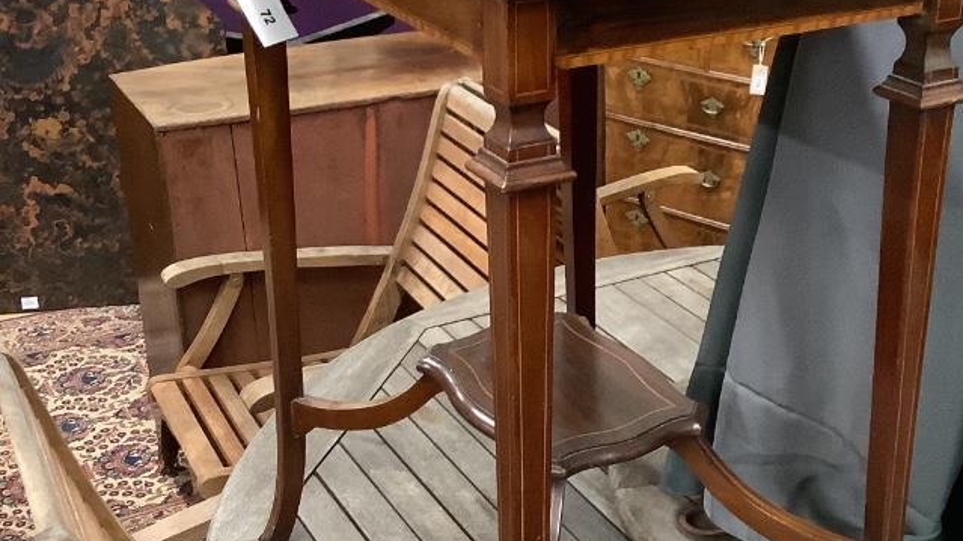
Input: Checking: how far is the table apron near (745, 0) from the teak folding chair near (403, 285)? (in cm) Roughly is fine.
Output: about 135 centimetres
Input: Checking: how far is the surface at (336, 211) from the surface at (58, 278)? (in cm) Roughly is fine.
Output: about 78 centimetres
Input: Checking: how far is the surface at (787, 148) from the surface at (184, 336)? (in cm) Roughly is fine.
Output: about 126 centimetres
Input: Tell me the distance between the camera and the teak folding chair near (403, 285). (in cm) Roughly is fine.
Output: about 270 centimetres
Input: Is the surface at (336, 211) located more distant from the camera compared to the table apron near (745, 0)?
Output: yep
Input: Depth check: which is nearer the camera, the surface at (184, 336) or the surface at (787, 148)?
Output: the surface at (787, 148)
